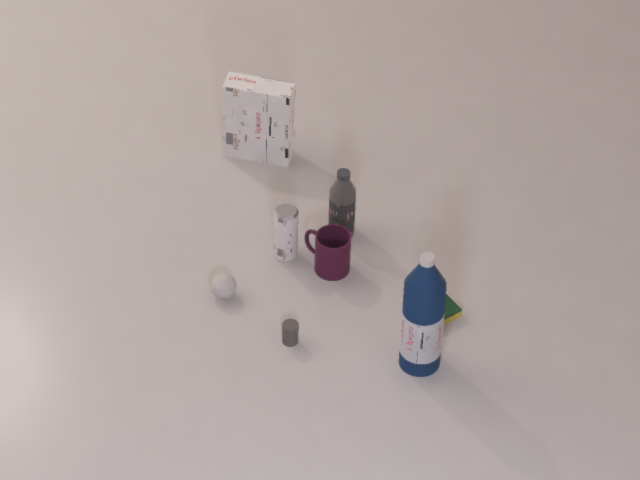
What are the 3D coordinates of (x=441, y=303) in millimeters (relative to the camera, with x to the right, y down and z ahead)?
(250, 131, 5034)

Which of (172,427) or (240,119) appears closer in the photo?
(172,427)

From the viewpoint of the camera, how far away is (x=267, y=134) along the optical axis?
5575 millimetres

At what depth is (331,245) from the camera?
5394 mm

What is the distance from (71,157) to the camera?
18.489 feet

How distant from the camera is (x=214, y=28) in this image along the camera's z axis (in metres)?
5.990

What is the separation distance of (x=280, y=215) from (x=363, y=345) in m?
0.343

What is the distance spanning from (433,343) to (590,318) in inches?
15.95

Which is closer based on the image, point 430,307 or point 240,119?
point 430,307

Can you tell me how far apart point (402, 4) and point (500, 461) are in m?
1.504

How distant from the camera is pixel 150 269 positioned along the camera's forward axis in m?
5.377

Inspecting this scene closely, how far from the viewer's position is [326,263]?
533.1 centimetres

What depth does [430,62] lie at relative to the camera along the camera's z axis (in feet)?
19.412

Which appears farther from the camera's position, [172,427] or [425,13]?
[425,13]

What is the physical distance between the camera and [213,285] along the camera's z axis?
5287 mm

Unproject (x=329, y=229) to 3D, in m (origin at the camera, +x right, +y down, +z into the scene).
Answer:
(0.021, -0.023, 5.360)

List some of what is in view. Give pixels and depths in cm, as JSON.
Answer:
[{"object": "cylinder", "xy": [290, 332], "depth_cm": 518.7}, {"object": "box", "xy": [258, 119], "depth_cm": 555.0}]

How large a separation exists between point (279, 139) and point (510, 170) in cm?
54.0
